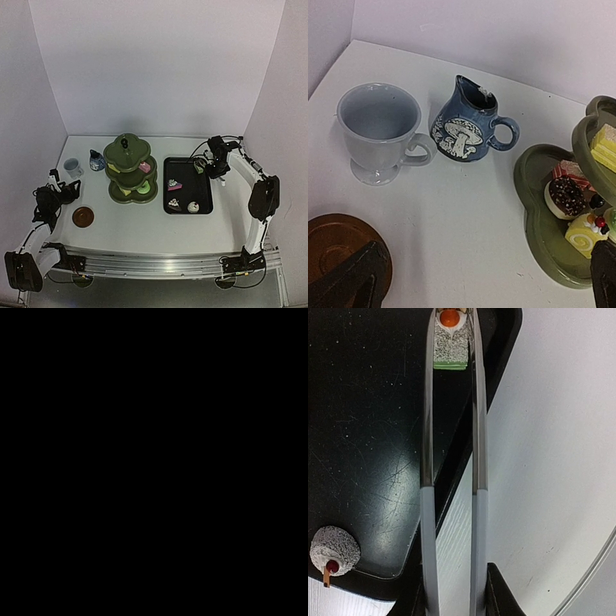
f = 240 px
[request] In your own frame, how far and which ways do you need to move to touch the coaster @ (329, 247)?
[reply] 6.3 inches left, 3.8 inches down, 2.3 inches forward
